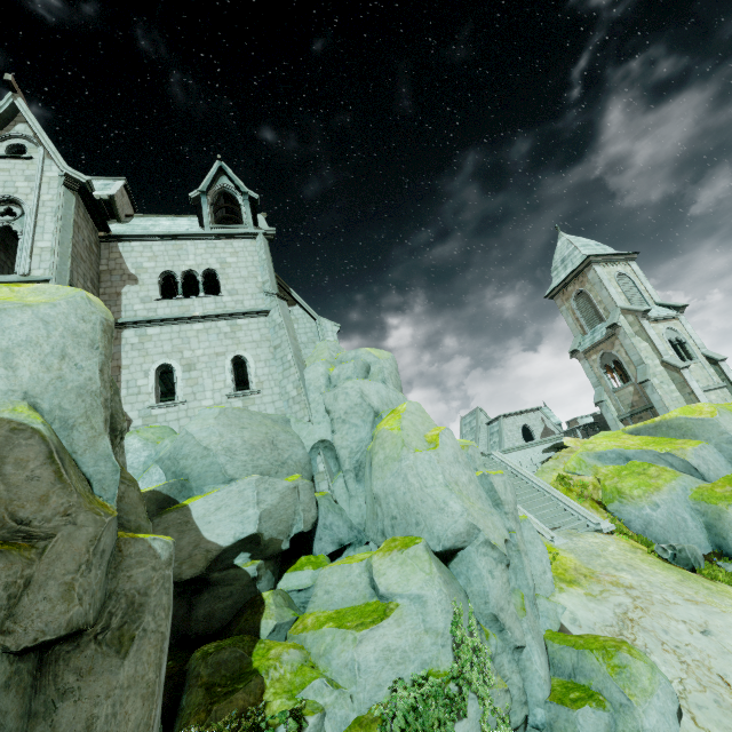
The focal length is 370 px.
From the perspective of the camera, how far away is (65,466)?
4293 mm

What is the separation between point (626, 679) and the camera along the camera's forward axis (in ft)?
29.3

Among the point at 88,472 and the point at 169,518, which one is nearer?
the point at 88,472

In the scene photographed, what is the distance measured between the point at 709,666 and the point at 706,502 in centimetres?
917

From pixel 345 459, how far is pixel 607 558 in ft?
34.4

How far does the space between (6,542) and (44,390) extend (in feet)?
6.33

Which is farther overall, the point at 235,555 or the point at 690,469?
the point at 690,469

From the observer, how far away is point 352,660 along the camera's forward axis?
25.4ft

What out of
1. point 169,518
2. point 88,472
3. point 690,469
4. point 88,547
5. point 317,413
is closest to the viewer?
point 88,547

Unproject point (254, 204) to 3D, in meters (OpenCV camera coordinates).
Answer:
(-6.81, -9.88, 22.34)

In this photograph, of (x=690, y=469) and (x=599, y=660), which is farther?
(x=690, y=469)

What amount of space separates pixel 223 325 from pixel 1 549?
15.2 metres

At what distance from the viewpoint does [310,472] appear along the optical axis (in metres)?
14.6

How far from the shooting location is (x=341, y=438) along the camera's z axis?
14516mm

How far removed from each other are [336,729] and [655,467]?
19400mm

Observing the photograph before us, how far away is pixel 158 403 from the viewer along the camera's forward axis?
15.5m

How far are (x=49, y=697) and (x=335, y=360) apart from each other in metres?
14.3

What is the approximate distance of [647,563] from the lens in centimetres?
1368

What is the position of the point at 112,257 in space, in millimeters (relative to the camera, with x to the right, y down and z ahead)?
(-12427, -5302, 17953)

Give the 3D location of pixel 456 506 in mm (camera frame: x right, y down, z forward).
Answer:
(2502, 3855, 10070)

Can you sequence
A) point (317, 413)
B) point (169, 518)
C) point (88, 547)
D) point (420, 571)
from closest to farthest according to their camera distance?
point (88, 547)
point (420, 571)
point (169, 518)
point (317, 413)

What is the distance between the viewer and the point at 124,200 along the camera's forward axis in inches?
957

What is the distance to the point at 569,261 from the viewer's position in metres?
33.3
